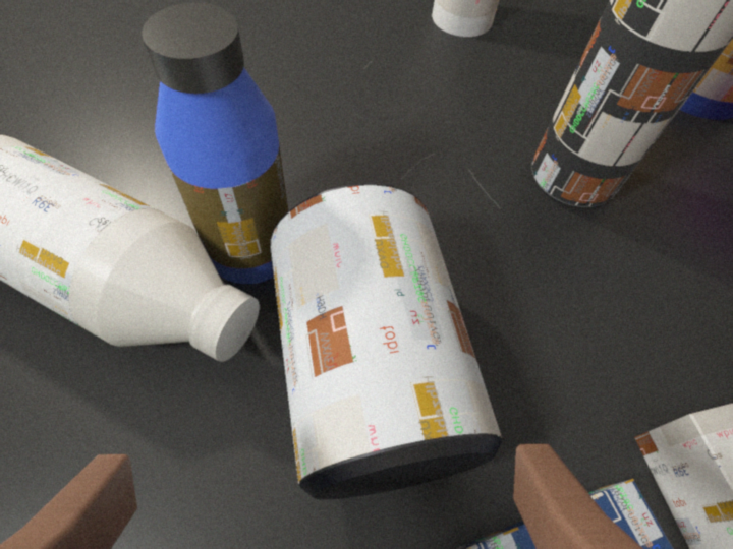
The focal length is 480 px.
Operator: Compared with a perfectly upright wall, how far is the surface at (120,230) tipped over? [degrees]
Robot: 82
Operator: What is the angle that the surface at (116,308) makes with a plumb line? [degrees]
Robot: 34
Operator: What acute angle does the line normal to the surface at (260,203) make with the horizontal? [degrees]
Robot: 0
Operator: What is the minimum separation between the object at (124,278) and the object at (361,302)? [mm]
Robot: 9
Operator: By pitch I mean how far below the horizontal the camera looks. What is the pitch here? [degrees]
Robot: 59
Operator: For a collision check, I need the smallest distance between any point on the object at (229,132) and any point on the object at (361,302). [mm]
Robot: 6
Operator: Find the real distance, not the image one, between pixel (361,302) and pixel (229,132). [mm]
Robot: 77
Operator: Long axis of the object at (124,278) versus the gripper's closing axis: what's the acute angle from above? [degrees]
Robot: 29
